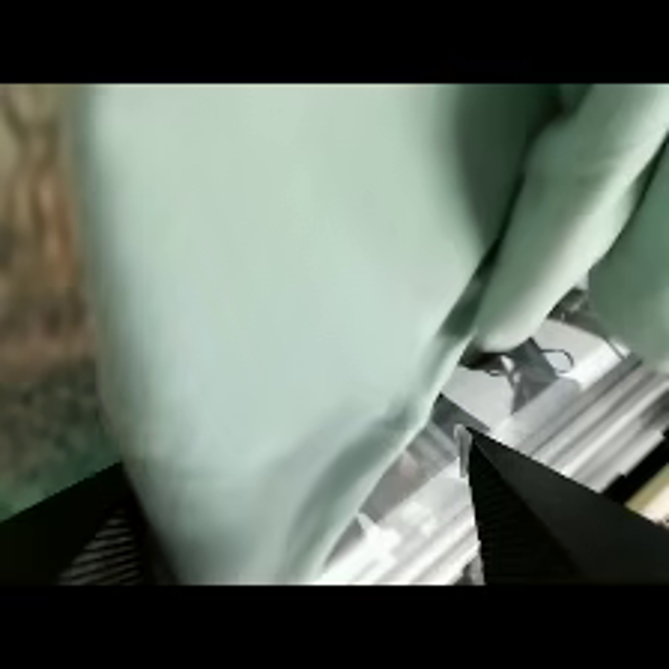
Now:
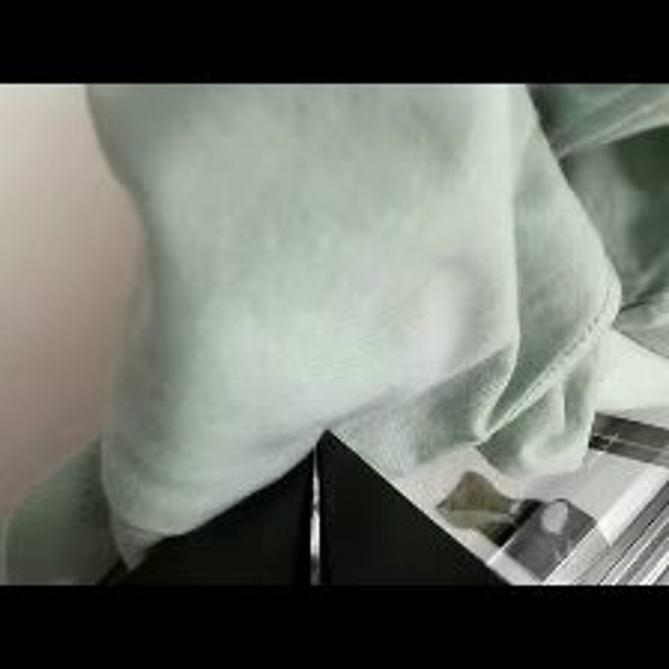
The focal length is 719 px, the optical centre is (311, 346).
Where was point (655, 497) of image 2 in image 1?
[639, 374]
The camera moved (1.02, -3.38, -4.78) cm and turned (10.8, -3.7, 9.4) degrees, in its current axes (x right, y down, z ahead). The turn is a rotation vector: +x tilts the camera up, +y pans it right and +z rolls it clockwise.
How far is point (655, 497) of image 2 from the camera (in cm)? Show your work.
Same point in image 1: (639, 374)
Lens distortion: small
Corrected for the turn = (639, 374) rotated by (-10.8, 3.7, -9.4) degrees = (715, 453)
Parallax in x = 715 − 655 = 60 px
Pixels from centre = 715 − 311 = 404 px
Depth = (focal length × move right − pixels from centre × move ahead) / parallax = (719 × 1.02 − 404 × (-4.78)) / 60 = (733.38 − (-1931.12)) / 60 = 2664.5 / 60 = 44.4 cm
